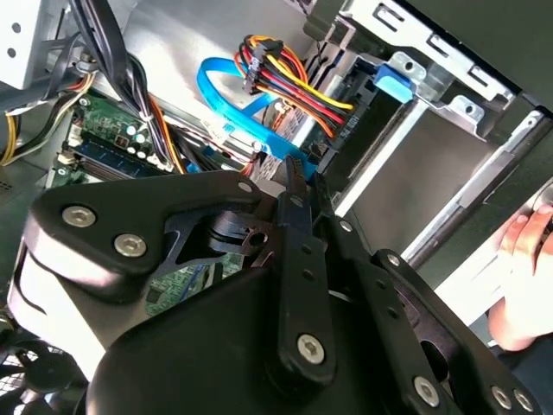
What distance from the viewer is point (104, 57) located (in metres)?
0.18

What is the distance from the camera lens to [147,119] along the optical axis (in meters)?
0.23

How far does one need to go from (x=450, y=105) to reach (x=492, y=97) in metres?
0.02

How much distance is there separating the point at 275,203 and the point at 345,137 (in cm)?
5.2

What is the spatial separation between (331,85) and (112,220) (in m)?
0.12

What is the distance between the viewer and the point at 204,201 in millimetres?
100

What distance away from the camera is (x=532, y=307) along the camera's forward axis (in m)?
0.39

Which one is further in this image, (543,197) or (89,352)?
(543,197)

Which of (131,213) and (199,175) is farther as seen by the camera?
(199,175)

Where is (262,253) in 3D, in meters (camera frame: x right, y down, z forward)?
(-0.004, 0.015, 0.107)

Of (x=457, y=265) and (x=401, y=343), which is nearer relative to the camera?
(x=401, y=343)

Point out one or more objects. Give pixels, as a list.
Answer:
- blue ribbon cable (226,111)

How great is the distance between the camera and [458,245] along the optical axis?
169mm

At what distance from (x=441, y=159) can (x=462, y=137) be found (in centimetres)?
1.9

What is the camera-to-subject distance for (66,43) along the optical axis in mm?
202

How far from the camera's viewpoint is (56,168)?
314mm

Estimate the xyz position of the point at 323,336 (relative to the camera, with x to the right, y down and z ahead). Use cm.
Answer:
(1.0, 2.7, 7.0)

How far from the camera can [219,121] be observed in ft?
0.83
